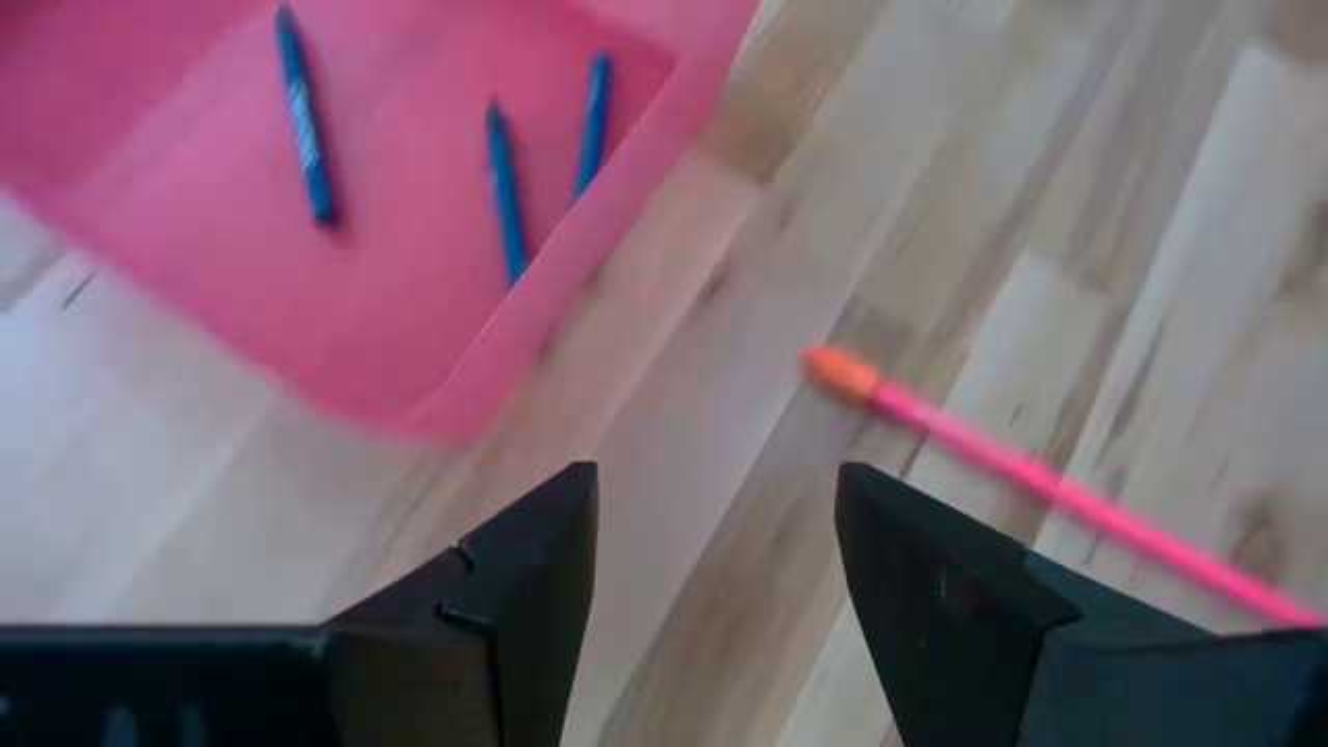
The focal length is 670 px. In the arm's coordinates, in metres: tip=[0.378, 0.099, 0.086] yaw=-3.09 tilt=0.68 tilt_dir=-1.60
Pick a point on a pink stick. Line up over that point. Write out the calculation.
Pink stick: at (897, 403)
Going straight down, the gripper lands at: (682, 549)
Error right in the picture ~ 0.069 m
Error up in the picture ~ 0.044 m
Picture right, in the arm's axes = (cos(yaw), sin(yaw)) = (cos(-3.09), sin(-3.09)) = (-0.999, -0.052)
Picture up, in the arm's axes = (-sin(yaw), cos(yaw)) = (0.052, -0.999)
Move = error right * picture right + error up * picture up = 0.069 * (-0.999, -0.052) + 0.044 * (0.052, -0.999) = (-0.067, -0.048) m
Target = tip + move = (0.378, 0.099) + (-0.067, -0.048) = (0.311, 0.051) m
Distance to move = sqrt((-0.067)**2 + (-0.048)**2) = 0.082 m
Lined up to begin with (within 0.02 m)? 0.082 >= 0.02, so no
